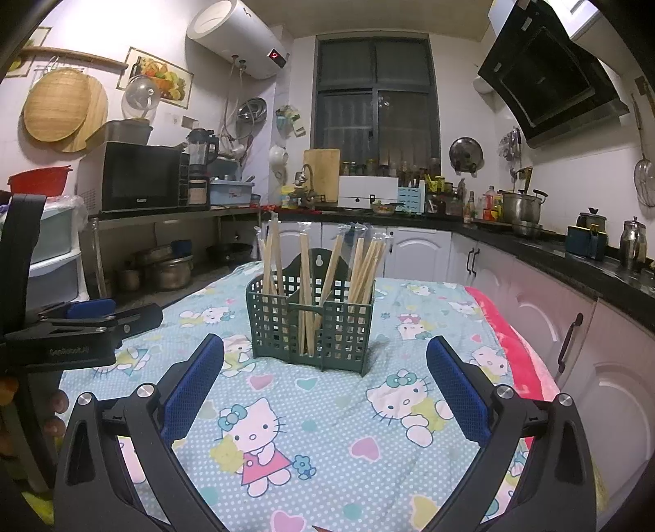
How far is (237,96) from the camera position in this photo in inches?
62.86

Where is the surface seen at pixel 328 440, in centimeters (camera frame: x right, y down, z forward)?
(0.3, 17.6, 21.5)

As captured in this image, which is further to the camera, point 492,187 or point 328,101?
point 328,101

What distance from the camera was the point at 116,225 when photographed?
25.12 inches

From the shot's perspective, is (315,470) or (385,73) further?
(385,73)

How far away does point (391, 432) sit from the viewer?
22.3cm

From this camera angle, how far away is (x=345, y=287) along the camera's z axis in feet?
1.26

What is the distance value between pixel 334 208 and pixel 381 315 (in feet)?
5.33

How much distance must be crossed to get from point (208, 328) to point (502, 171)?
216.4 cm

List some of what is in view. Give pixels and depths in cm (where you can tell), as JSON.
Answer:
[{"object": "cartoon-cat tablecloth", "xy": [328, 430], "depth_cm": 23.0}, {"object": "black counter", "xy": [553, 246]}, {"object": "dark green slotted utensil holder", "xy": [311, 323], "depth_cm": 33.7}, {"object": "microwave", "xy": [139, 176], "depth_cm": 71.6}]

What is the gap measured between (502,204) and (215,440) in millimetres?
1394

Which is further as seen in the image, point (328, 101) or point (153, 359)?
point (328, 101)

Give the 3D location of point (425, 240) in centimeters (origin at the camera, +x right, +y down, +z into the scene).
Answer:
(60.9, -17.2, 143.1)

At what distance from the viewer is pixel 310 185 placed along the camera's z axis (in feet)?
6.36

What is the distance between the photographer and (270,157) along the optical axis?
6.025ft

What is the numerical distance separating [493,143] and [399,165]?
0.89 m

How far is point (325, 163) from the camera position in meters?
1.99

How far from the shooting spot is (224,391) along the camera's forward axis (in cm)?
27.7
